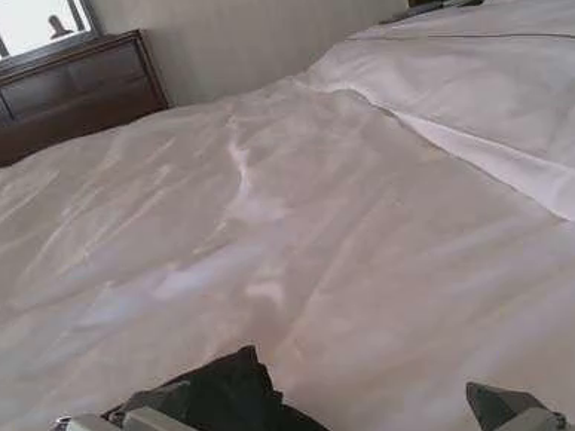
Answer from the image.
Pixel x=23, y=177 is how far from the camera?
Approx. 52.4 inches
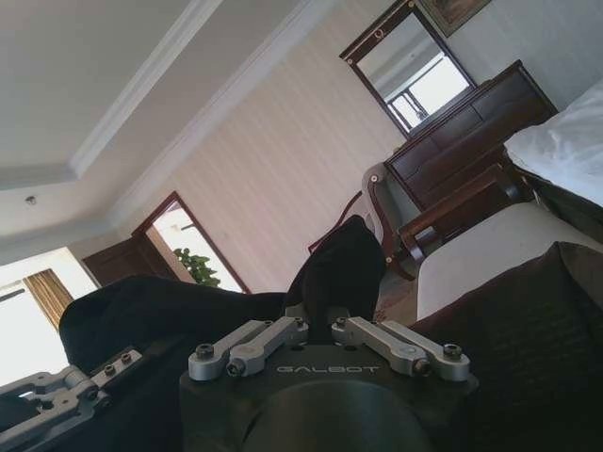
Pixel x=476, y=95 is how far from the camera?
Approx. 104.5 inches
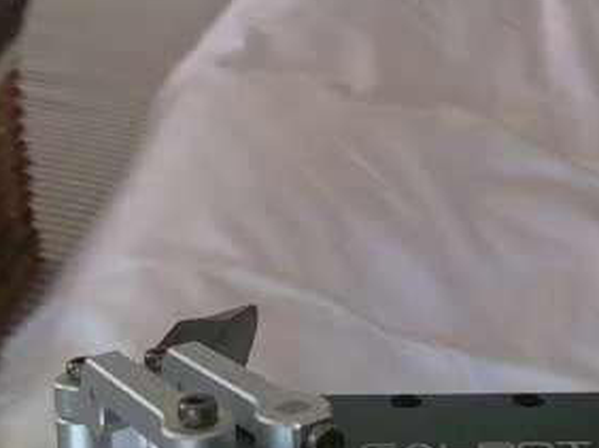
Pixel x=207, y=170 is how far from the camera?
Approx. 16.1 inches
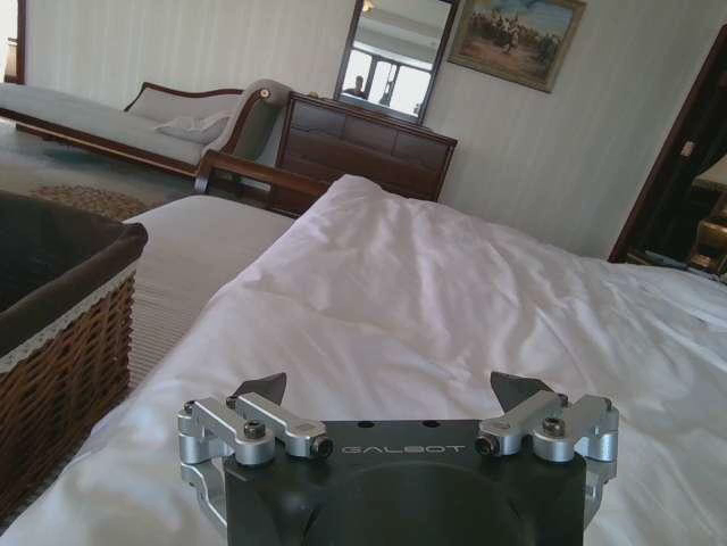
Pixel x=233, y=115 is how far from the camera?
Approx. 107.7 inches
